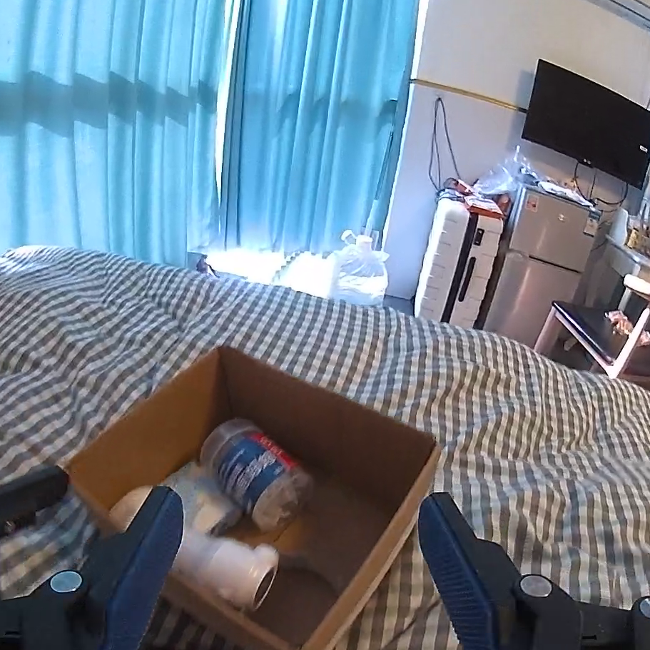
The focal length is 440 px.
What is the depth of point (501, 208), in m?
1.729
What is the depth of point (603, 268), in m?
1.821
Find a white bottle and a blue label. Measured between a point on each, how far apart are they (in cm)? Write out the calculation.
White bottle: pixel (230, 561), depth ≈ 28.0 cm
Blue label: pixel (257, 463), depth ≈ 35.5 cm
Gap across the image ≈ 5.7 cm
Depth gap = 35.5 - 28.0 = 7.5 cm
Straight-line distance = sqrt(gap across the image^2 + depth gap^2) = sqrt(5.7^2 + 7.5^2) = 9.4 cm
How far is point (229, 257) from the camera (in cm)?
230.8
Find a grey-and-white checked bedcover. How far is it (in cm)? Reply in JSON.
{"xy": [551, 473], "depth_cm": 43.2}
